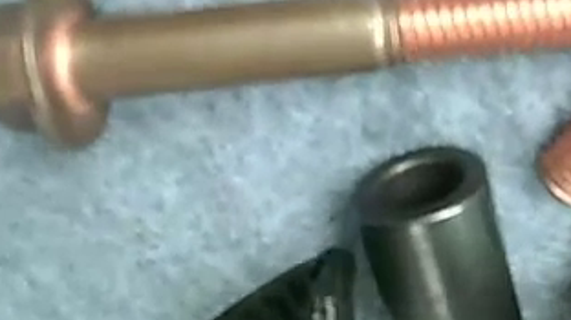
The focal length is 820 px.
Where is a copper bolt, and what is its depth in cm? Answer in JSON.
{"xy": [297, 35], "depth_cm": 9.5}
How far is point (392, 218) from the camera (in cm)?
10.3
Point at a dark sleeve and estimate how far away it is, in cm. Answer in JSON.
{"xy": [445, 282], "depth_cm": 10.4}
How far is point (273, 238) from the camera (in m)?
0.119
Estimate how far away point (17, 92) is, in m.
0.094
